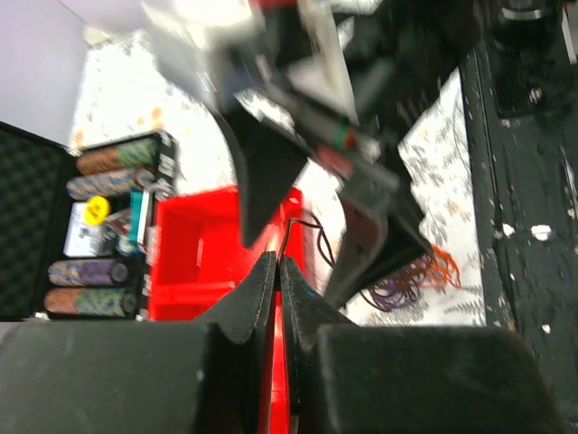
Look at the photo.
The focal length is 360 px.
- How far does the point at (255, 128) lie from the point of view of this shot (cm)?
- Approximately 20.5 cm.
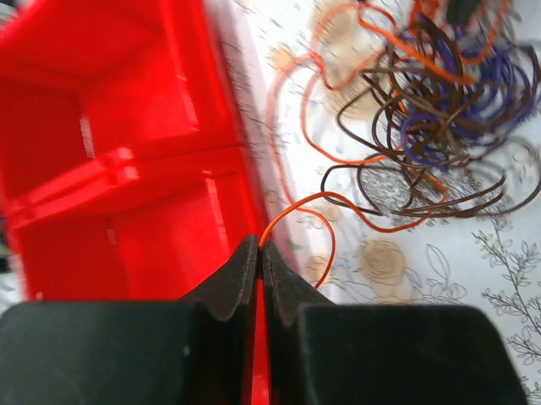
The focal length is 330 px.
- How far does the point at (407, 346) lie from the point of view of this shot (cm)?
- Approximately 3.1 cm.
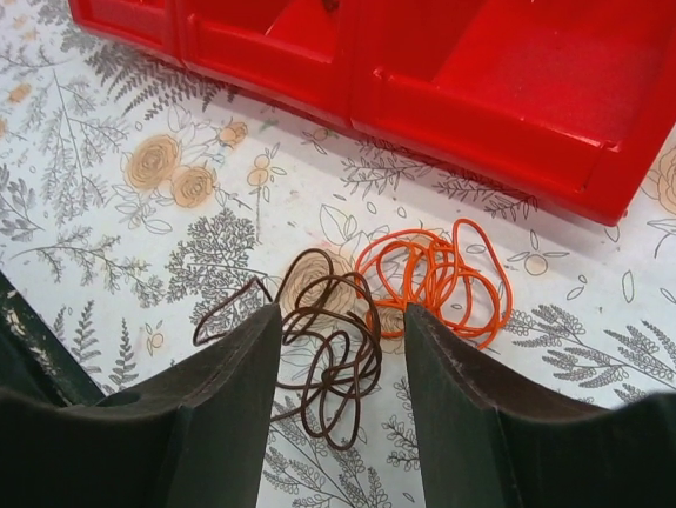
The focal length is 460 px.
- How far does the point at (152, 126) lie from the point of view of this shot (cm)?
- Approximately 30.3 cm.
